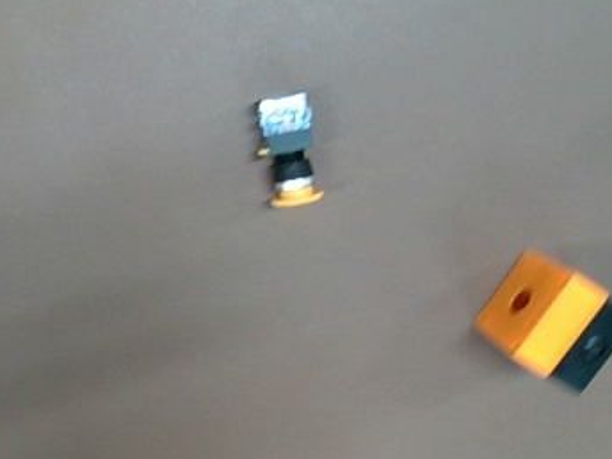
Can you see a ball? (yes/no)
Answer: no
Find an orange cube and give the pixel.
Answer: <541, 314>
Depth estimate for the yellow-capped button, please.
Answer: about 49.0 cm
